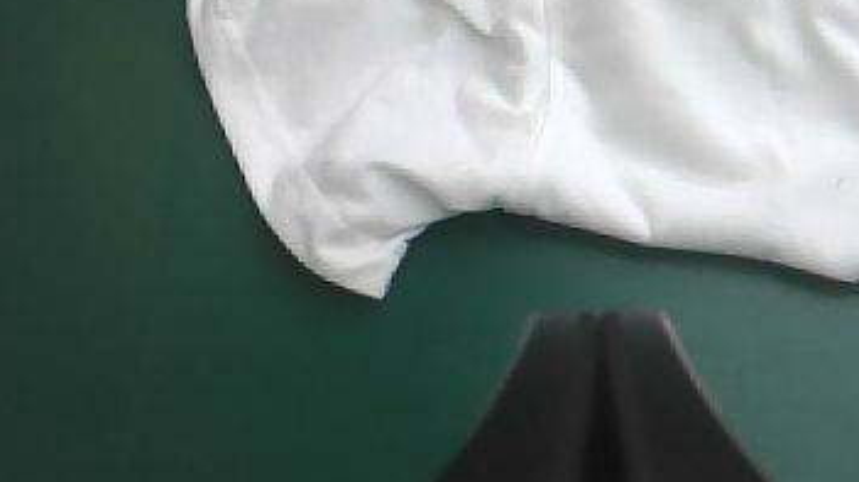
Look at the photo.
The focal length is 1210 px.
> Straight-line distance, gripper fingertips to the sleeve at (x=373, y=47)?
Measured at the fingertips, my distance to the sleeve at (x=373, y=47) is 0.376 meters.
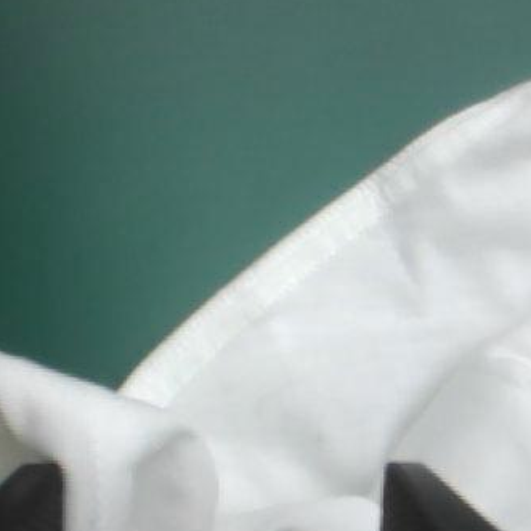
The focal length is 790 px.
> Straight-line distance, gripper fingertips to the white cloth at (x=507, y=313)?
Measured at the fingertips, my distance to the white cloth at (x=507, y=313) is 0.130 meters.
